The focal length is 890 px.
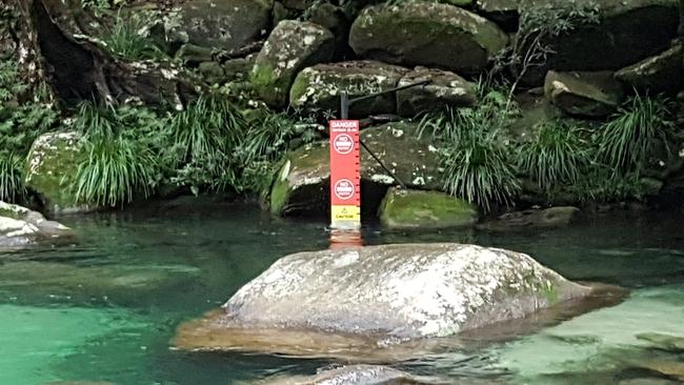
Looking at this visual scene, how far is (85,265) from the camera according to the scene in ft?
22.7

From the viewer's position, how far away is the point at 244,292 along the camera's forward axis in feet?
17.3

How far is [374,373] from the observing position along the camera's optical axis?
378 cm

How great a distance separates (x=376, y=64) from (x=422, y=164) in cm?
199

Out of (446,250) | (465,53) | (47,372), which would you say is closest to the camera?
(47,372)

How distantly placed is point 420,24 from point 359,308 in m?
6.45

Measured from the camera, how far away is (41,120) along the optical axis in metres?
11.0

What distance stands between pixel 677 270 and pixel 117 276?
13.3 feet

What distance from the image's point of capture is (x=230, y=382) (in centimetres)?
398

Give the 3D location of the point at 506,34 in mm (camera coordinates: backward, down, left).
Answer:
(-10773, -1924, -2001)

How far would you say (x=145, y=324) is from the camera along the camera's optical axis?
17.0 feet

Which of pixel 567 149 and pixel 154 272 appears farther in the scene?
pixel 567 149

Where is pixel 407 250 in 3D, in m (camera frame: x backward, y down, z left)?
(-5.25, 0.35, -0.39)

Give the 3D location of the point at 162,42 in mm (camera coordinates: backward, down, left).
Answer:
(-12094, -2045, 2447)

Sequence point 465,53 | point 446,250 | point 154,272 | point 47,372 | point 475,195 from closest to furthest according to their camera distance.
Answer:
point 47,372 < point 446,250 < point 154,272 < point 475,195 < point 465,53

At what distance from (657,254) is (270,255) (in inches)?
121

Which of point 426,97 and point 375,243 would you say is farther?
point 426,97

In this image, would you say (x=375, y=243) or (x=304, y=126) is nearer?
(x=375, y=243)

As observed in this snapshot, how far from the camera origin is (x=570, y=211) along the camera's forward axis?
8703 mm

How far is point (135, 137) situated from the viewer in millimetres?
10688

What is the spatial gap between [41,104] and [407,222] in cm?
539

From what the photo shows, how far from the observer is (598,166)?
9359mm

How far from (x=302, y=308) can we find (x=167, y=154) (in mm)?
5871
